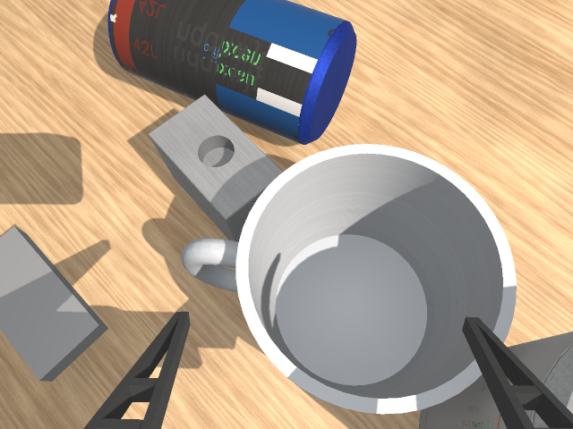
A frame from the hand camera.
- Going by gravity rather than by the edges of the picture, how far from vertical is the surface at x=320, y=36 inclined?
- 90°
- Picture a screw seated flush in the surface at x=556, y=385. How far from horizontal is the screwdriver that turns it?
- 45°
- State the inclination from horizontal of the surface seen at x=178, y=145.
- 0°
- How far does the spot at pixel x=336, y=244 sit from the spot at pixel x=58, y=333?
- 6 inches
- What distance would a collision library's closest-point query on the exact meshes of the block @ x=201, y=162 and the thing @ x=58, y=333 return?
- 3 inches
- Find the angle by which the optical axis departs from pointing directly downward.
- 23°
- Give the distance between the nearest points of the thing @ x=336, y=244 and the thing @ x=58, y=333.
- 2 inches
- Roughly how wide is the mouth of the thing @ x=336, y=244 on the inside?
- 3 inches
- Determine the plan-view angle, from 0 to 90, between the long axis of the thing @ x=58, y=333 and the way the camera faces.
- 42°
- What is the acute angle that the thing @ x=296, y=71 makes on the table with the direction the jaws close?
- 26°
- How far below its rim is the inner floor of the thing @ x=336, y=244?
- 3 inches
